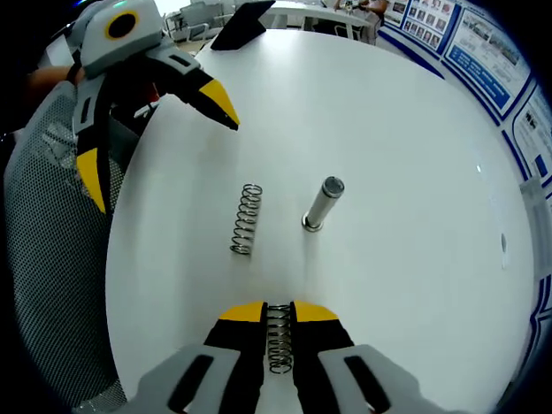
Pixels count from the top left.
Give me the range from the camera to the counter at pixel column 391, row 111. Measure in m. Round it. It's about 0.21 m away.
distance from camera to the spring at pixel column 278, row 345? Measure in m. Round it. 0.09 m.
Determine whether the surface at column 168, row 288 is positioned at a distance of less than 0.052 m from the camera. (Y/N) N
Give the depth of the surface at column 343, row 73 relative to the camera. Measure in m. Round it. I'd estimate 0.25 m.
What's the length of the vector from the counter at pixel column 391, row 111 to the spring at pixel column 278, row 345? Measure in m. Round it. 0.31 m or so.
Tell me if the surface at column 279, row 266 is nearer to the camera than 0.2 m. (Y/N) Y
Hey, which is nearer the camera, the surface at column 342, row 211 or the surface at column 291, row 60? It's the surface at column 342, row 211.
